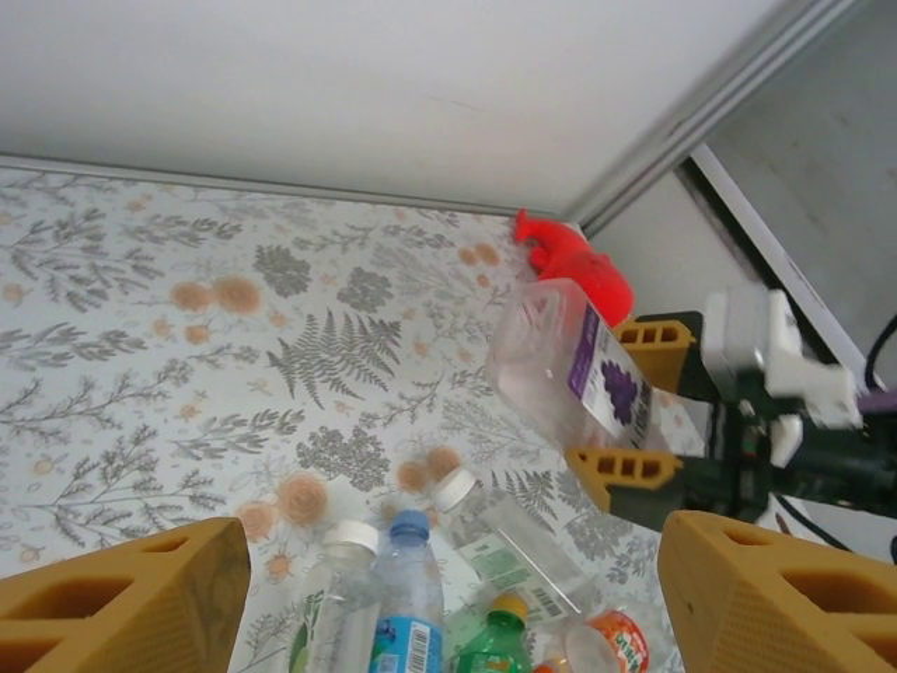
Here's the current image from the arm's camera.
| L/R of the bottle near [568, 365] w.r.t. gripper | Right. |
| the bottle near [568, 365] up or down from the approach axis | Down. |
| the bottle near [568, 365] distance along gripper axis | 170 millimeters. |
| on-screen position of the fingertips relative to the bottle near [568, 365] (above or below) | Below. |
